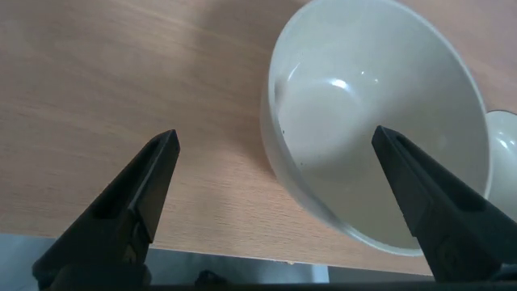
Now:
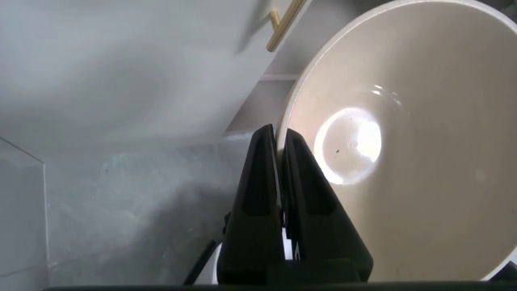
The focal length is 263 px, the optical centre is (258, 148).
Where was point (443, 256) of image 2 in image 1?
out of view
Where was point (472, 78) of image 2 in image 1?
out of view
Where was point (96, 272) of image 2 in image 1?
out of view
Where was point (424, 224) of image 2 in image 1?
out of view
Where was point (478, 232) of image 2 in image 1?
out of view
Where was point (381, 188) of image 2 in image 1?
out of view
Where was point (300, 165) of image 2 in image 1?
on the gripper
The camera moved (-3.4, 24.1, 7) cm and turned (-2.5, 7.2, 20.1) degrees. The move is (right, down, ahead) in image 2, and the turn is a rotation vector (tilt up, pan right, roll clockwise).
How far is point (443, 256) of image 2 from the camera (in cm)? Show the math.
Match in image 1: out of view, so can't triangulate
Depth by eye ≈ 14.6 cm
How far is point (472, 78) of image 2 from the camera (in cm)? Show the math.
Match in image 1: out of view, so can't triangulate
Depth by eye ≈ 14.2 cm
